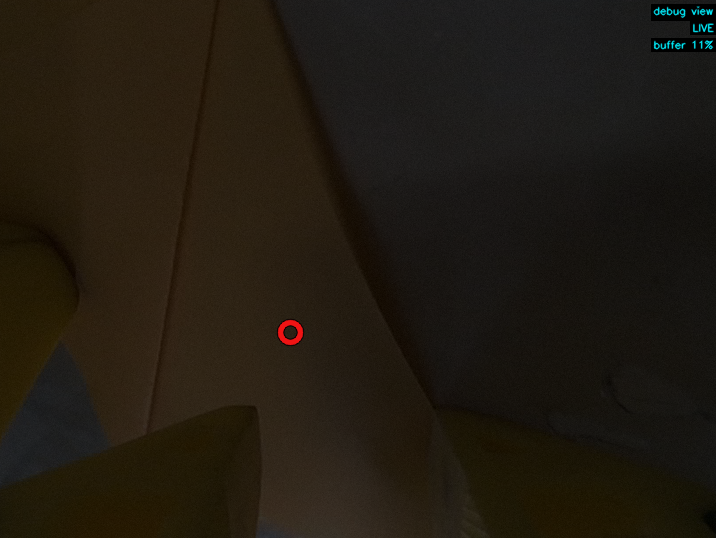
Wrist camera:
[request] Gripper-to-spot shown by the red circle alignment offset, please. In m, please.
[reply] left: 0.008 meters, then up: 0.009 meters
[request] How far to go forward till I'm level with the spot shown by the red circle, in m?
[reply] 0.012 meters
